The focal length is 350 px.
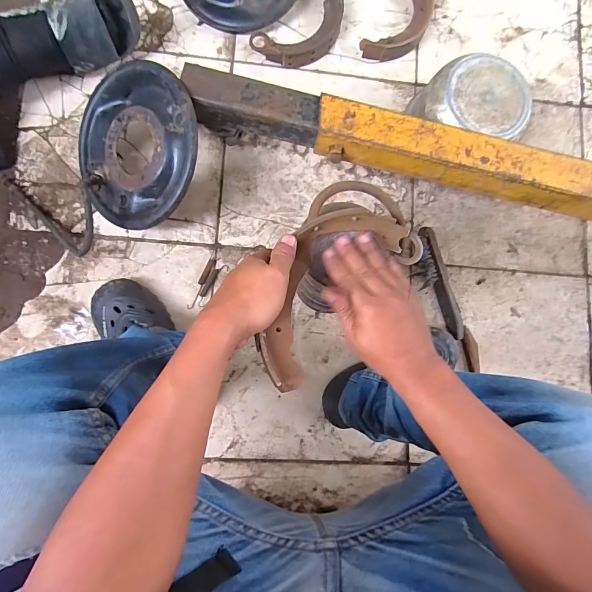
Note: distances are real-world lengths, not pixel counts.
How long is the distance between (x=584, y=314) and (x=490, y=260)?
0.237m

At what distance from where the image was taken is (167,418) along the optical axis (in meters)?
0.252

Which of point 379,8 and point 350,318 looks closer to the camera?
point 350,318

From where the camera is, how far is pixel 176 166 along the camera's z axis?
1.937ft

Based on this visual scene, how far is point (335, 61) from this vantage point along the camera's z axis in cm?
76.1

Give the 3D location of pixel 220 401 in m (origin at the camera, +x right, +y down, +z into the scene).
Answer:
(-0.143, 0.201, 0.675)

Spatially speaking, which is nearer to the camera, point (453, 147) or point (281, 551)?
point (281, 551)

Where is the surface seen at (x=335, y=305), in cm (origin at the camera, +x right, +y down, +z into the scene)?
(4.1, 1.0, 36.3)

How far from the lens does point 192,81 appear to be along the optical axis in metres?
0.560

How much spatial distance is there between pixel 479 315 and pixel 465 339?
0.065m

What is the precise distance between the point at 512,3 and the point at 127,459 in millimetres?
1155

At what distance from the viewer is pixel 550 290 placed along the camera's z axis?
763 mm

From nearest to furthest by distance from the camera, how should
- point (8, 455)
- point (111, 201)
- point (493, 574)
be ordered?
point (8, 455) → point (493, 574) → point (111, 201)

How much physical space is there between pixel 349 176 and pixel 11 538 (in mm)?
722

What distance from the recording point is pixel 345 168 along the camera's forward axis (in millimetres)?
743

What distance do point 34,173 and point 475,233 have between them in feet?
2.965

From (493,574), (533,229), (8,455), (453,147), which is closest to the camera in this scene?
(8,455)

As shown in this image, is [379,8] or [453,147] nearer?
[453,147]

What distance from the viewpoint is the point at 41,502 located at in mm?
235

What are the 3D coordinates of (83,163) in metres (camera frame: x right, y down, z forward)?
(-0.397, -0.249, 0.666)

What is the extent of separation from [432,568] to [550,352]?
61.4 centimetres

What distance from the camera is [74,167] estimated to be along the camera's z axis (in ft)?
2.292

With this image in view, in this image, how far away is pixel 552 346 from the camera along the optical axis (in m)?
0.741
